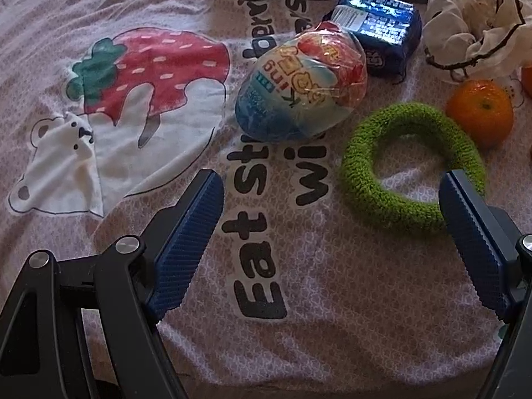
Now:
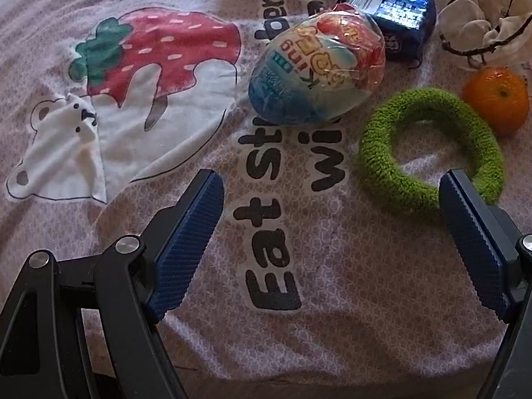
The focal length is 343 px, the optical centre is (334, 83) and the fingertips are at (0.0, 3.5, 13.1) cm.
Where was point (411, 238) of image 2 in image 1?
[392, 250]
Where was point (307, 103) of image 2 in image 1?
[289, 121]
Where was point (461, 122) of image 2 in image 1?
[443, 135]
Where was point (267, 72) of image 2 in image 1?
[251, 91]
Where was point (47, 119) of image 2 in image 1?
[46, 136]
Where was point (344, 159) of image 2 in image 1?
[328, 174]
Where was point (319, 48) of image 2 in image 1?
[300, 68]
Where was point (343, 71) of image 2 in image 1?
[323, 89]
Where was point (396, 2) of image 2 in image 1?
[380, 18]
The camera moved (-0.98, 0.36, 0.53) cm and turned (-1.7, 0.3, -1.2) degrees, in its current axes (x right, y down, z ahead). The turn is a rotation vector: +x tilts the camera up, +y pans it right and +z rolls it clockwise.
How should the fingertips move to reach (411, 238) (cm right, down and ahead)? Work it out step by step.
In image 1: (392, 250)
Lens distortion: large, but it has little effect on this depth
With the camera's turn undone = (392, 250) rotated by (1.7, -0.3, 1.2) degrees = (386, 239)
Disparity in x = 386 − 411 = -25 px
Pixels from centre = 386 − 334 = 52 px
Depth = (focal length × move right − pixels from centre × move ahead) ÷ disparity = (343 × (-0.98) − 52 × 0.53) ÷ (-25) = (-336.14 − 27.56) ÷ (-25) = -363.7 ÷ (-25) = 14.5 cm
Right of the camera ≈ 3.6 cm
Down from the camera ≈ 7.2 cm
From the fingertips = (right, down, depth) − fingertips = (3.6, 7.2, 14.5) − (0.0, 3.5, 13.1) = (3.6, 3.7, 1.4) cm
If I closed now, would that point be between the fingertips? no
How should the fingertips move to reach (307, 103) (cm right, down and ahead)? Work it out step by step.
In image 1: (289, 121)
Lens distortion: small
With the camera's turn undone = (289, 121) rotated by (1.7, -0.3, 1.2) degrees = (287, 110)
Disparity in x = 287 − 307 = -20 px
Pixels from centre = 287 − 334 = -47 px
Depth = (focal length × move right − pixels from centre × move ahead) ÷ disparity = (343 × (-0.98) − (-47) × 0.53) ÷ (-20) = (-336.14 − (-24.91)) ÷ (-20) = -311.23 ÷ (-20) = 15.6 cm
Right of the camera = (x − centre x) × depth ÷ focal length = (307 − 334) × 15.6 ÷ 343 = -1.2 cm
Down from the camera = (y − centre y) × depth ÷ focal length = (103 − 83) × 15.6 ÷ 343 = 0.9 cm
From the fingertips = (right, down, depth) − fingertips = (-1.2, 0.9, 15.6) − (0.0, 3.5, 13.1) = (-1.2, -2.6, 2.5) cm
If I closed now, would that point be between the fingertips? no
